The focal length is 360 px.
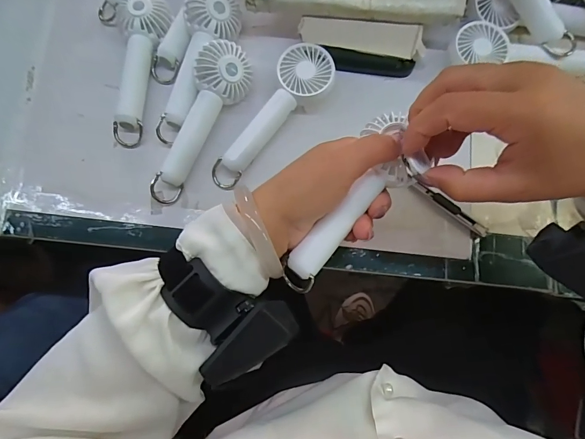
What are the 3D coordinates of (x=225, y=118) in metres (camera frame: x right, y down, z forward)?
(-0.068, -0.103, 0.369)

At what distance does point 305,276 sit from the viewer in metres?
0.265

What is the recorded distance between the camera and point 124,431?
0.751ft

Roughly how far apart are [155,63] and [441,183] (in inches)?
12.46

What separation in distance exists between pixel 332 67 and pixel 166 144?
18.1 centimetres

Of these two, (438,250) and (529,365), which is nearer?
(438,250)

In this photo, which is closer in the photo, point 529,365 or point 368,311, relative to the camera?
point 529,365

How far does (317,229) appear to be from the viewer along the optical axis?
0.881 ft

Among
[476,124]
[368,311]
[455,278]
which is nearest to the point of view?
[476,124]

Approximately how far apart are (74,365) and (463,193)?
0.268 metres

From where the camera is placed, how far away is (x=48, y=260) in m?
0.924

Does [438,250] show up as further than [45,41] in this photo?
No

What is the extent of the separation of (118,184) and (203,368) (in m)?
0.208

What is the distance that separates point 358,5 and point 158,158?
0.247 m

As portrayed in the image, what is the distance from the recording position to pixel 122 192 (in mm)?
359

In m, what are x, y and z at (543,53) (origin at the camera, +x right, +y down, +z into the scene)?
(0.251, -0.166, 0.363)

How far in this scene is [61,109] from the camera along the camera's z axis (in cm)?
37.8

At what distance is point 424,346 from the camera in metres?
0.507

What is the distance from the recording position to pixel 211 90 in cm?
34.6

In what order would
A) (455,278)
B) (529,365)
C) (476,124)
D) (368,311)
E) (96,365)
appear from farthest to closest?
(368,311) > (529,365) > (455,278) > (96,365) > (476,124)

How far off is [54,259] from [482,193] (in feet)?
3.370

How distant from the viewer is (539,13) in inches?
13.90

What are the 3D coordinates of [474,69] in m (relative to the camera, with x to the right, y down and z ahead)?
(0.104, -0.086, 0.207)
